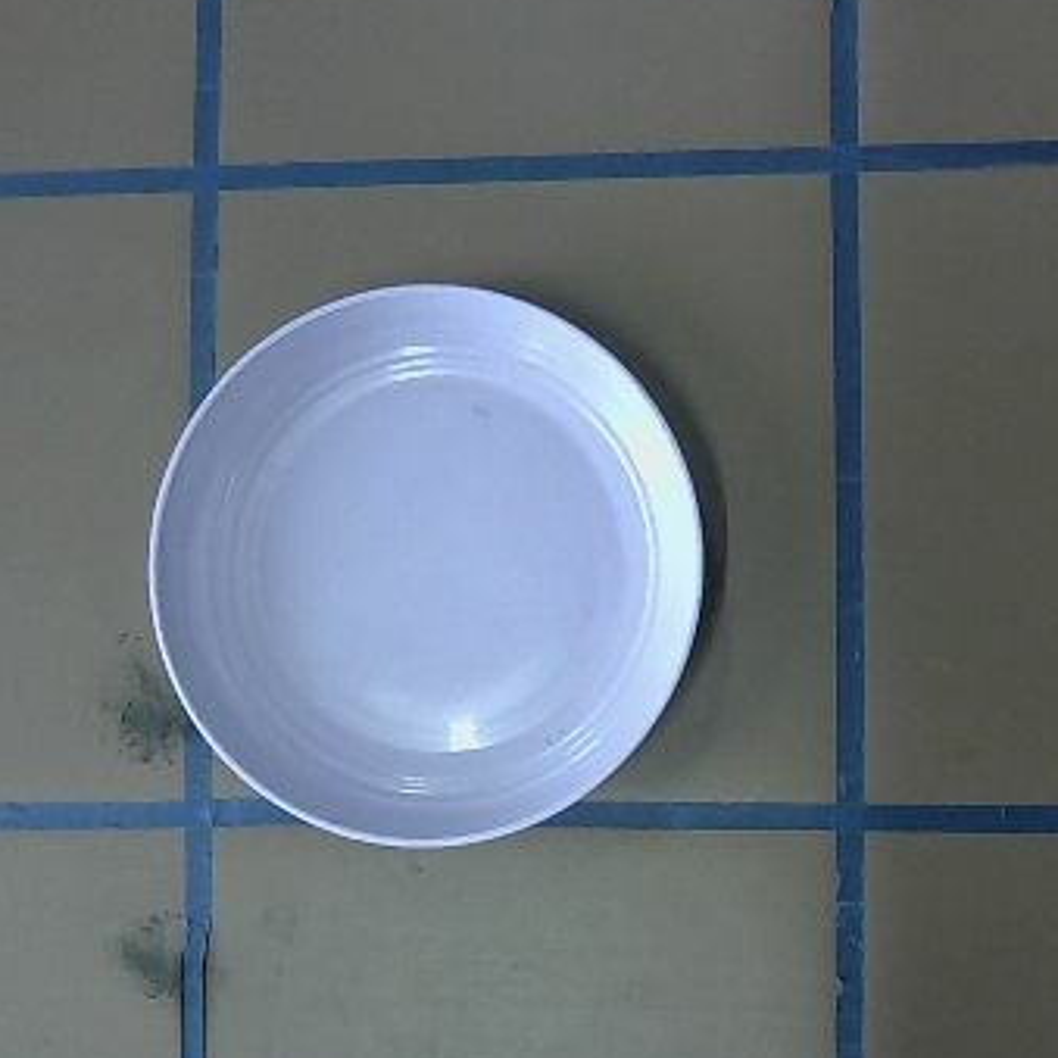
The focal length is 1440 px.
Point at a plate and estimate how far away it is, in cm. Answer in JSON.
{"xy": [432, 569], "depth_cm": 52.3}
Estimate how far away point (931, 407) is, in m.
0.514
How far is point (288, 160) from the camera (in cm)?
53.9
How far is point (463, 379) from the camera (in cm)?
52.2
